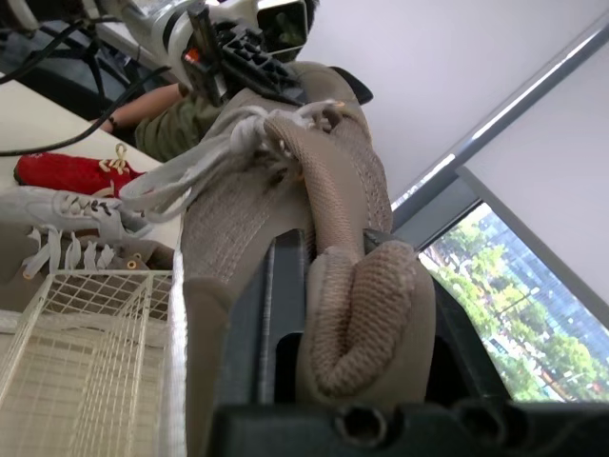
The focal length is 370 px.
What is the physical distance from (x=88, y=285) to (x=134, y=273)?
0.04 meters

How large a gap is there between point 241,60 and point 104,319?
0.28m

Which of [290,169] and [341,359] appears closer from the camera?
[341,359]

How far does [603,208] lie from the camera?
2.593 ft

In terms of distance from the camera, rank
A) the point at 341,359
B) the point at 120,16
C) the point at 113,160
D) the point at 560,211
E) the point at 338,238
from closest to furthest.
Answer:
the point at 341,359 → the point at 338,238 → the point at 120,16 → the point at 113,160 → the point at 560,211

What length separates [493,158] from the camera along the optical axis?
3.169 feet

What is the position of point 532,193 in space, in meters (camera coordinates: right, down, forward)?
(0.549, -0.092, 0.883)

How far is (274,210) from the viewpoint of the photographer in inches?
4.60

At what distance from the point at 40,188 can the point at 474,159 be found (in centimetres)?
96.9

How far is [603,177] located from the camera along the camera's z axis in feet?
2.65

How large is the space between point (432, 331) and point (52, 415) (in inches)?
13.51

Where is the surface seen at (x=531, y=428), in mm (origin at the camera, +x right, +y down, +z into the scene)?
(28, 24, 45)

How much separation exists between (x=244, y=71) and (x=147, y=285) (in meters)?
0.20

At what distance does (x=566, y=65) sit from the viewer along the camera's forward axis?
36.01 inches

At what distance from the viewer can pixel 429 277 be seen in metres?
0.06

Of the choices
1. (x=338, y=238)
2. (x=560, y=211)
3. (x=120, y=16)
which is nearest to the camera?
(x=338, y=238)

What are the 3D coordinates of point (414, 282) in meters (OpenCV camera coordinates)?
(0.018, 0.008, 0.060)

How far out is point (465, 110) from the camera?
100.3cm

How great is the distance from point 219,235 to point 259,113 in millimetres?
51

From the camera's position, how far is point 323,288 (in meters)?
0.07

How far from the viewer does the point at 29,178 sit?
416 mm

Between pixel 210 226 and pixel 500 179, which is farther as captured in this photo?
pixel 500 179

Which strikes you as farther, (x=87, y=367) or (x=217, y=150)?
(x=87, y=367)
